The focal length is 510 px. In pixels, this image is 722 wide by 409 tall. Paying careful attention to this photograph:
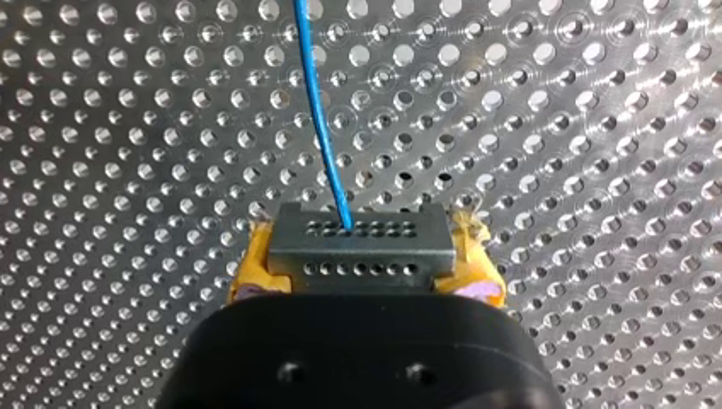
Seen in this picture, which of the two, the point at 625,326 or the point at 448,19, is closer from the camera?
the point at 448,19

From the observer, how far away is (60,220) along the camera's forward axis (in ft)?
0.982

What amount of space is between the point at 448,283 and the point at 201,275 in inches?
8.35

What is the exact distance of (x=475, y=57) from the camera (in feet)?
0.715

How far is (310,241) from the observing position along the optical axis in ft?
0.409

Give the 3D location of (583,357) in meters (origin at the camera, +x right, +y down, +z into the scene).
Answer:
(0.120, 0.075, 0.281)

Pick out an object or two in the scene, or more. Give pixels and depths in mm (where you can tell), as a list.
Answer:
- perforated metal table [128, 128]: 265 mm
- thin blue cable [319, 109]
- dark grey rectangular connector [361, 229]: 129 mm

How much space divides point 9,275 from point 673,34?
38.3cm

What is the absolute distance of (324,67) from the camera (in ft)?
0.760

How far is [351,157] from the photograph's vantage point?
0.249 meters

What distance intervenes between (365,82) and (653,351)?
20.4 cm

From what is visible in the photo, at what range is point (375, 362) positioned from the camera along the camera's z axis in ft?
0.253

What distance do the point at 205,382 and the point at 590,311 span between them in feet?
0.785

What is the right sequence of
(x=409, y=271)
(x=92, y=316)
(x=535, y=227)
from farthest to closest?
(x=92, y=316)
(x=535, y=227)
(x=409, y=271)

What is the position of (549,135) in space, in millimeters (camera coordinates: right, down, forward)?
(82, -37, 228)

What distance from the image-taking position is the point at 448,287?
12.1 cm

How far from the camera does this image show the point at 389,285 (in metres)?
0.125

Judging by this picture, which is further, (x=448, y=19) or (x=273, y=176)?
(x=273, y=176)
